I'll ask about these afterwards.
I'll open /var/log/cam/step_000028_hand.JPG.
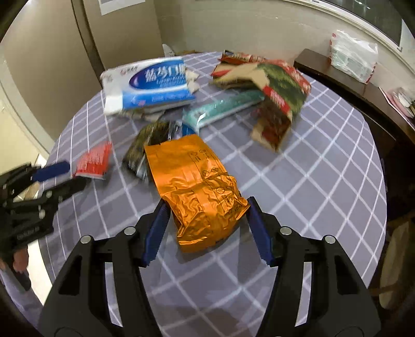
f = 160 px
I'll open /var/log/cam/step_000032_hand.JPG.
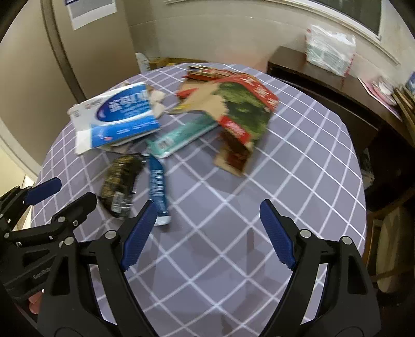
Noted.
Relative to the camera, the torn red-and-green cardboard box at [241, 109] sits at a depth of 137 mm.
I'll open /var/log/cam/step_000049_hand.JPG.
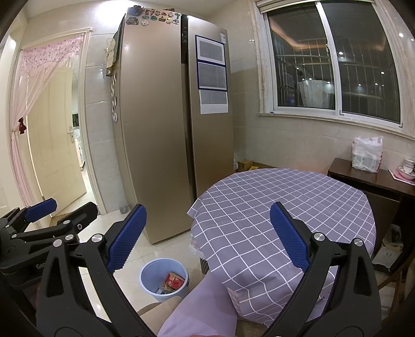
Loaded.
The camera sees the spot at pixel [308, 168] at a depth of 1241 mm.
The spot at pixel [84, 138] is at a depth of 1195 mm.
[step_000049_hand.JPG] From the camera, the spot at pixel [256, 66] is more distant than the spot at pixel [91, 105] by 234 mm.
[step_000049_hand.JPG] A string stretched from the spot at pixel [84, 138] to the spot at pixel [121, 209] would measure 844 mm.
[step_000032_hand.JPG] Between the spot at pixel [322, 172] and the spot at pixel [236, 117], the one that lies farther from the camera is the spot at pixel [322, 172].
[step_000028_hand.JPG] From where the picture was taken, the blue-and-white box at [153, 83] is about 189 mm away.
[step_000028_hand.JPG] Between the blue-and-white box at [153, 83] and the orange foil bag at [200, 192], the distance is 165 mm.
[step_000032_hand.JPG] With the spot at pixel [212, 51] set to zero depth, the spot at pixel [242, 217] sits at -827 mm.
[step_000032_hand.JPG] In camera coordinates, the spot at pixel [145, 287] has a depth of 103 mm.
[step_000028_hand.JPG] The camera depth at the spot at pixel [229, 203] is 103 mm.
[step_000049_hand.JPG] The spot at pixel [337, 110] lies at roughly 970 mm from the camera.
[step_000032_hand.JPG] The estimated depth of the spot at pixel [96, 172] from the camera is 175 mm.
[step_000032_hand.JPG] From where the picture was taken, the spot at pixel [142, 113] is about 203 mm away.
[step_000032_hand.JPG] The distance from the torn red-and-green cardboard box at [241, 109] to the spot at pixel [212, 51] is 1110 mm.
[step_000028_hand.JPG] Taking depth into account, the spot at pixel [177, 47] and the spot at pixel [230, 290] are 1659 mm apart.
